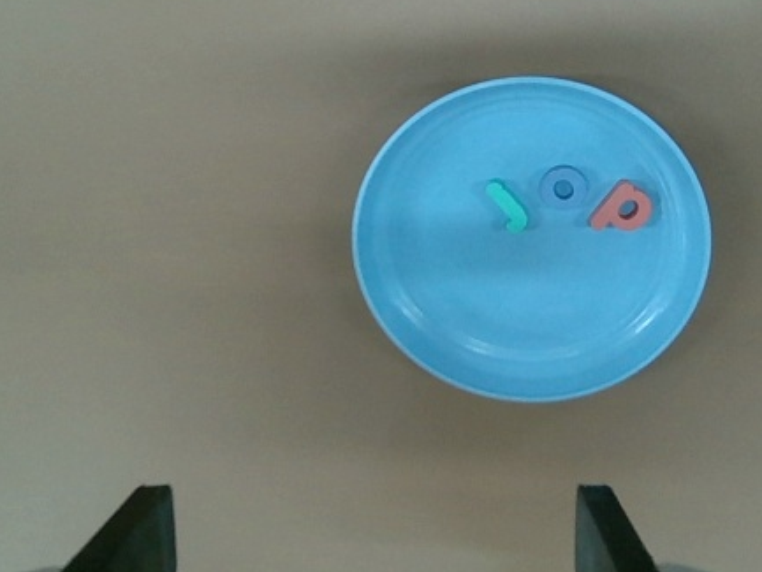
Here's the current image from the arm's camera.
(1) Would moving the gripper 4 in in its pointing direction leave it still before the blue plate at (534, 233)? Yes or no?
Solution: yes
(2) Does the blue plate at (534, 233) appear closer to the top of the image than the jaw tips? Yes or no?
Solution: yes
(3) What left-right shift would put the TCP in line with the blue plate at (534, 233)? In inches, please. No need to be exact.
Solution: right by 3 in
